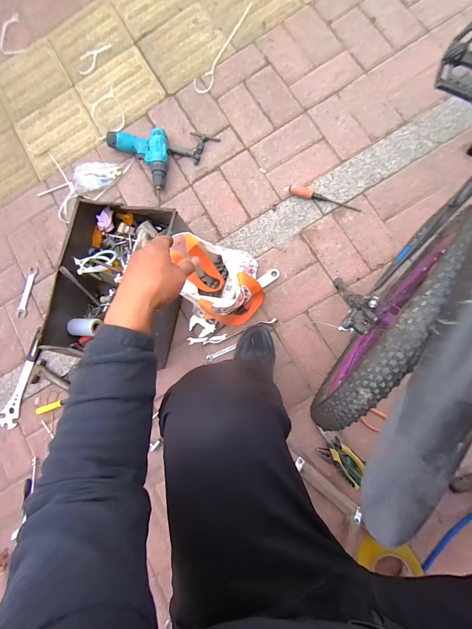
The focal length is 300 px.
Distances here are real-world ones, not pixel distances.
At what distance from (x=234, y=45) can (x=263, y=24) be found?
0.342 ft

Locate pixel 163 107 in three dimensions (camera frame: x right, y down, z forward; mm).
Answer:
(-222, -638, 909)

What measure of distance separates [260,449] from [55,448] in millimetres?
220

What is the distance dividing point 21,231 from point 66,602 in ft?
3.338

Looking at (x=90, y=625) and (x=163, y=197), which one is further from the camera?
(x=163, y=197)

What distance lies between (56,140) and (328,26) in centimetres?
88.3

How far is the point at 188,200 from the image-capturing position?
880mm

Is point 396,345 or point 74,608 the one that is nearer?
point 74,608

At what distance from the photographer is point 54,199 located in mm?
923

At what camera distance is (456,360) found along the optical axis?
279mm

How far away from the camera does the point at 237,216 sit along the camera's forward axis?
33.68 inches

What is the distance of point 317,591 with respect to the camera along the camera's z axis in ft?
1.010

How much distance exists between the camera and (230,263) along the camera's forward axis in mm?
728

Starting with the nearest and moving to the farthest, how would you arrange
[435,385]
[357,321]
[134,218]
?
[435,385] → [357,321] → [134,218]

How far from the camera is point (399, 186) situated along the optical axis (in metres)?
0.789

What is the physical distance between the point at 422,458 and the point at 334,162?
31.06 inches

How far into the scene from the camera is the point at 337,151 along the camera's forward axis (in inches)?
32.58

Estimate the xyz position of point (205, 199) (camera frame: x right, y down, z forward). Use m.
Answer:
(-0.090, -0.341, 0.873)

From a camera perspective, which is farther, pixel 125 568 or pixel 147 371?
pixel 147 371

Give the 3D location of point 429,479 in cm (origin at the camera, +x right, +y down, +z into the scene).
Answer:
(18.4, 15.7, 28.1)

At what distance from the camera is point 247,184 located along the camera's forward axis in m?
0.853

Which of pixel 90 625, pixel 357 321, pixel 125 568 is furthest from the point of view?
pixel 357 321

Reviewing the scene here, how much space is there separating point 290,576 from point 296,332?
548 millimetres
